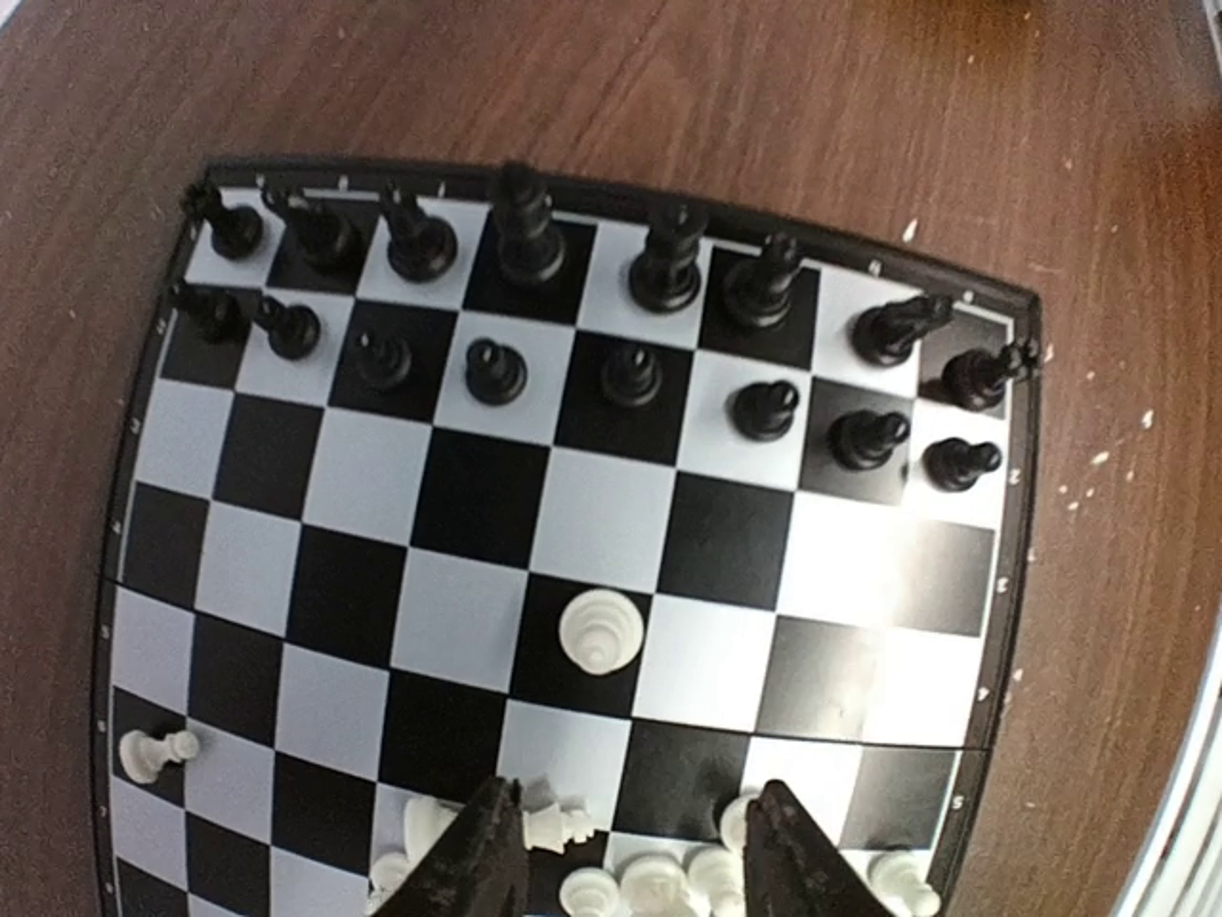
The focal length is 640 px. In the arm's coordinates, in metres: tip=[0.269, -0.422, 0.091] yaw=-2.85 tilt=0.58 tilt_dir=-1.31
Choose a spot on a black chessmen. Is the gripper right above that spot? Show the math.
Black chessmen: at (663, 276)
Spot straight below the gripper: (630, 725)
Offset right in the picture ≈ 0.007 m
Offset up in the picture ≈ 0.112 m
Picture right, in the arm's axes = (cos(yaw), sin(yaw)) = (cos(-2.85), sin(-2.85)) = (-0.958, -0.287)
Picture up, in the arm's axes = (-sin(yaw), cos(yaw)) = (0.287, -0.958)
Move = offset right × picture right + offset up × picture up = 0.007 × (-0.958, -0.287) + 0.112 × (0.287, -0.958) = (0.025, -0.109) m
Goal = tip + move = (0.269, -0.422) + (0.025, -0.109) = (0.294, -0.531) m
Length of the move = √(0.025² + (-0.109)²) = 0.112 m
Lined up (within 0.02 m)? 0.112 ≥ 0.02, so no
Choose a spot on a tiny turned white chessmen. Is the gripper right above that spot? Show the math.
Tiny turned white chessmen: at (600, 621)
Spot straight below the gripper: (630, 725)
Offset right in the picture ≈ -0.007 m
Offset up in the picture ≈ 0.027 m
Picture right, in the arm's axes = (cos(yaw), sin(yaw)) = (cos(-2.85), sin(-2.85)) = (-0.958, -0.287)
Picture up, in the arm's axes = (-sin(yaw), cos(yaw)) = (0.287, -0.958)
Move = offset right × picture right + offset up × picture up = -0.007 × (-0.958, -0.287) + 0.027 × (0.287, -0.958) = (0.014, -0.024) m
Goal = tip + move = (0.269, -0.422) + (0.014, -0.024) = (0.283, -0.446) m
Length of the move = √(0.014² + (-0.024)²) = 0.028 m
Lined up (within 0.02 m)? 0.028 ≥ 0.02, so no
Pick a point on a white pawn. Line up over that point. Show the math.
White pawn: at (142, 755)
Spot straight below the gripper: (630, 725)
Offset right in the picture ≈ -0.141 m
Offset up in the picture ≈ -0.019 m
Picture right, in the arm's axes = (cos(yaw), sin(yaw)) = (cos(-2.85), sin(-2.85)) = (-0.958, -0.287)
Picture up, in the arm's axes = (-sin(yaw), cos(yaw)) = (0.287, -0.958)
Move = offset right × picture right + offset up × picture up = -0.141 × (-0.958, -0.287) + (-0.019) × (0.287, -0.958) = (0.130, 0.059) m
Goal = tip + move = (0.269, -0.422) + (0.130, 0.059) = (0.399, -0.363) m
Length of the move = √(0.130² + 0.059²) = 0.143 m
Lined up to begin with (within 0.02 m)? 0.143 ≥ 0.02, so no
